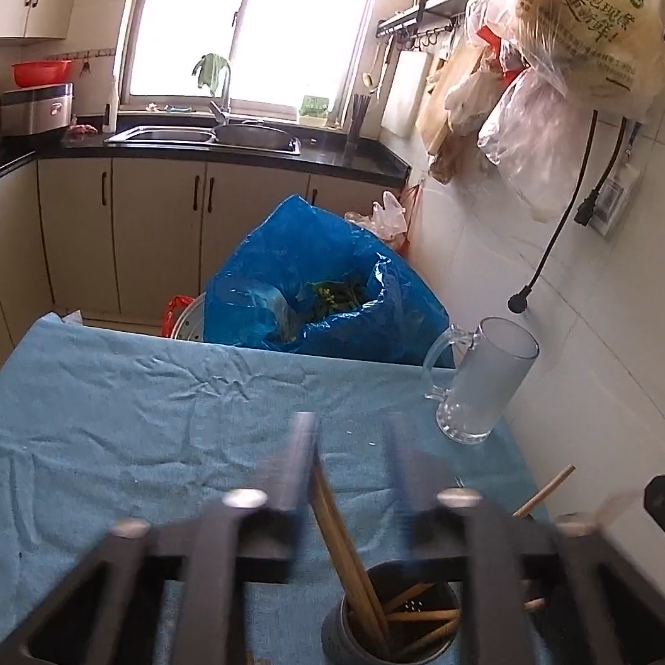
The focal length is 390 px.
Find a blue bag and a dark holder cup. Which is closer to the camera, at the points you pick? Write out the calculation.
Blue bag: pixel (263, 301), depth: about 71.9 cm
Dark holder cup: pixel (344, 642), depth: about 19.2 cm
Depths: 19.2 < 71.9
Closer to the camera: dark holder cup
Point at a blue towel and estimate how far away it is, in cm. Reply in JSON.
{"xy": [92, 429], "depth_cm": 34.4}
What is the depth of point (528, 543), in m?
0.07
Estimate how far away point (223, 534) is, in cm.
6.9
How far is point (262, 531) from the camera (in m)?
0.08
